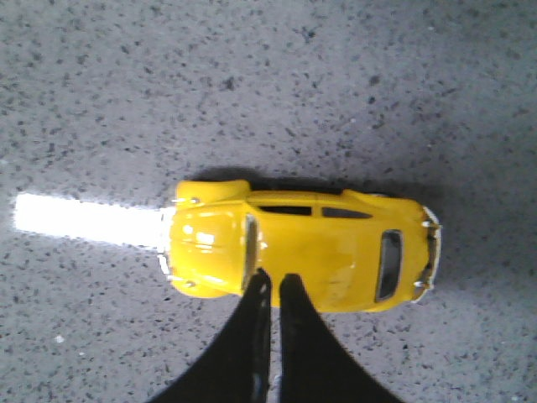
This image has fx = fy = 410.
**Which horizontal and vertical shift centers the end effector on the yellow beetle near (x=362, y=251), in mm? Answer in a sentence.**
The gripper is lined up with the yellow beetle once it moves 31 mm right and 2 mm up.

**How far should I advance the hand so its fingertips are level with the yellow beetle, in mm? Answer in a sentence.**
Counting only the direction the gripper points, the yellow beetle is ahead of the jaw tips by 27 mm.

